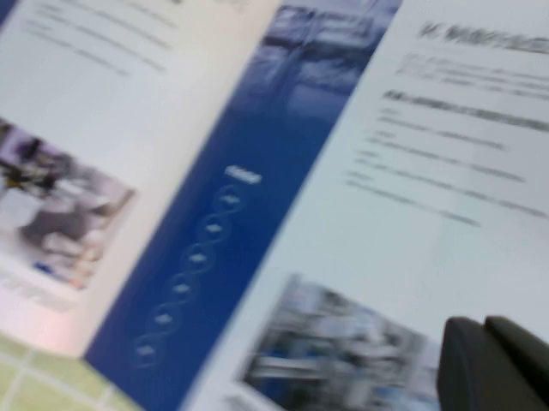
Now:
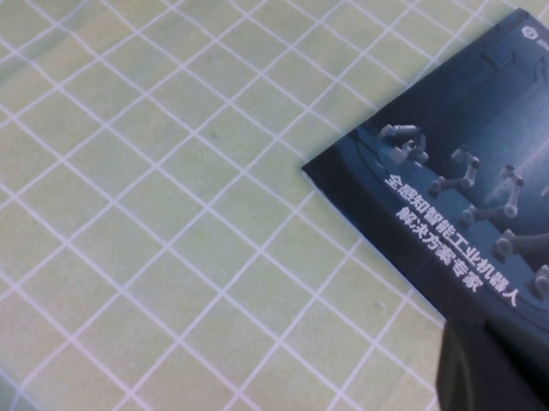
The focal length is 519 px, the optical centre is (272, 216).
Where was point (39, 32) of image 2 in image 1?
out of view
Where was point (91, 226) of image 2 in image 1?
out of view
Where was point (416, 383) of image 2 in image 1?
out of view
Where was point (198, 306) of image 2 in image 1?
out of view
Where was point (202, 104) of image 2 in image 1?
out of view
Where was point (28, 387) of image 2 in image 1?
out of view
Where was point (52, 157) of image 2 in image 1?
out of view
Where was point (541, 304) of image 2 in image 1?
out of view
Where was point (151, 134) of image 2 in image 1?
out of view
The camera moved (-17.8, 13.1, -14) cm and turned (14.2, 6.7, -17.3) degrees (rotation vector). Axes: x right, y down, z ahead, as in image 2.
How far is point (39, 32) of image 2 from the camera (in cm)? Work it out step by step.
In image 1: out of view, so can't triangulate
Depth by eye ~ 39.8 cm
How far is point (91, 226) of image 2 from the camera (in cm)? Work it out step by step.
In image 1: out of view, so can't triangulate
Depth by eye ~ 34.1 cm
